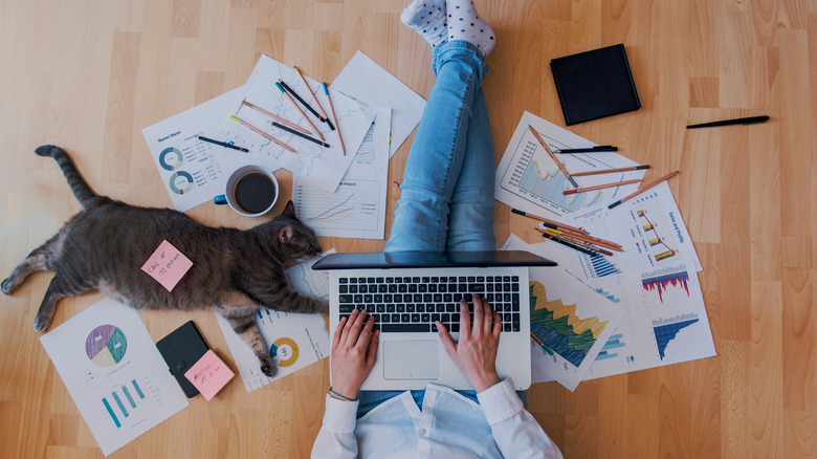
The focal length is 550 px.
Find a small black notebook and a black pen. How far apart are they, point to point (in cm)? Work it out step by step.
Small black notebook: at (595, 84), depth ≈ 119.8 cm
Black pen: at (732, 122), depth ≈ 119.0 cm
Gap in the image plane ≈ 30.7 cm
Depth gap = 119.8 - 119.0 = 0.8 cm
Total distance = √(gap in the image plane² + depth gap²) = √(30.7² + 0.8²) = 30.7 cm
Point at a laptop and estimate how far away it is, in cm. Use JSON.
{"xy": [427, 303], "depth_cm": 98.8}
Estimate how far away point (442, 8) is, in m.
1.172
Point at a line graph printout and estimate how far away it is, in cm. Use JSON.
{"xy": [283, 107], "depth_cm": 121.8}
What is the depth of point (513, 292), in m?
0.978
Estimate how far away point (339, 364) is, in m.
0.998
